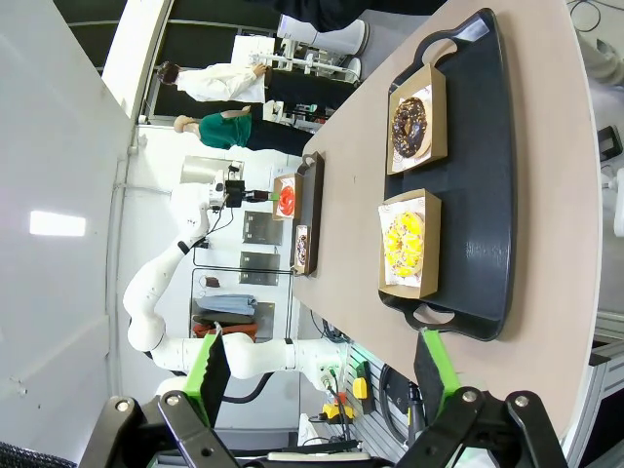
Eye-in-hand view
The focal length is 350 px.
depth from camera for the spot at (158, 183)
Use mm. Tell me briefly.
Depth: 4232 millimetres.
The spot at (418, 310): how much farther than the spot at (515, 161), in mm? Tell me briefly.
151 millimetres.
Check if the spot at (526, 111) is closer to camera than the spot at (127, 341).
yes
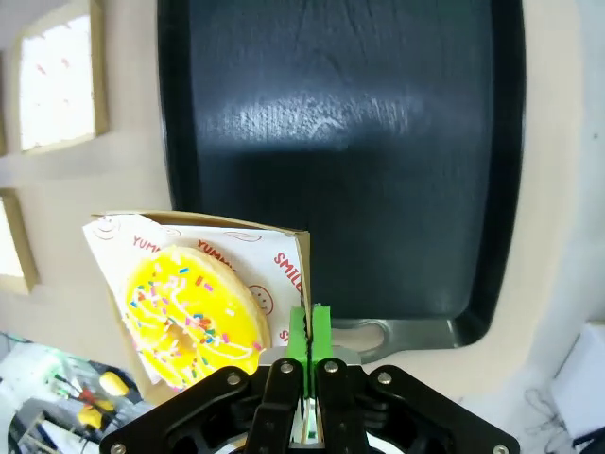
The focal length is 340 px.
depth from camera for the spot at (497, 275)
Use mm. Tell me briefly.
Depth: 267 millimetres.
Check if the spot at (391, 181) is closer to camera than the spot at (164, 352).
no
